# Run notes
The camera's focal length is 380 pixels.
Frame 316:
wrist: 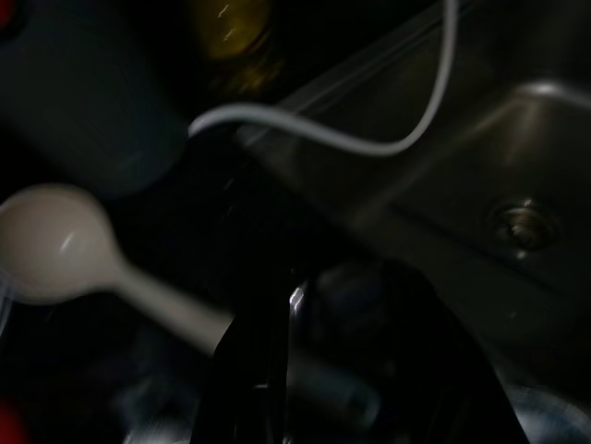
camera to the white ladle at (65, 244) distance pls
0.252 metres
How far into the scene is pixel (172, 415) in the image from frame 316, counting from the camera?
0.170 metres
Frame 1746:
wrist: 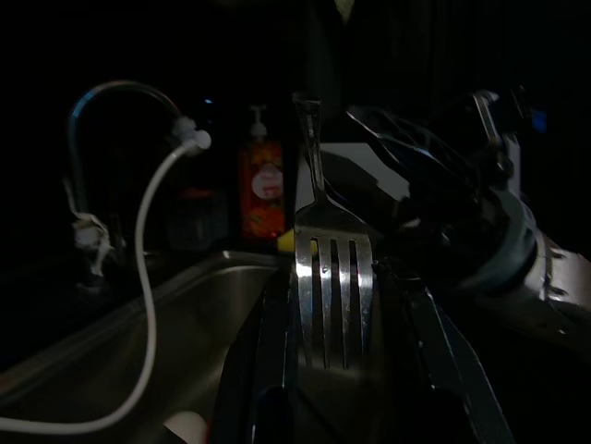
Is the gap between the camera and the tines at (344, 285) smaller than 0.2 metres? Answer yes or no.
Yes
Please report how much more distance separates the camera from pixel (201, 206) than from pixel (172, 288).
0.111 metres
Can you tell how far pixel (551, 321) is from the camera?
0.215 metres
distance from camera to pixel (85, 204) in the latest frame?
0.511 metres
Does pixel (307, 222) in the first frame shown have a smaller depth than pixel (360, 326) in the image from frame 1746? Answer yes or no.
No
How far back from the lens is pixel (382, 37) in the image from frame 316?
0.405 metres
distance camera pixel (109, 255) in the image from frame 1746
0.511 metres
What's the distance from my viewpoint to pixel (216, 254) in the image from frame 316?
0.260 metres
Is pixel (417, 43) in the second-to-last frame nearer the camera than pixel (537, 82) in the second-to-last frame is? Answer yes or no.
Yes
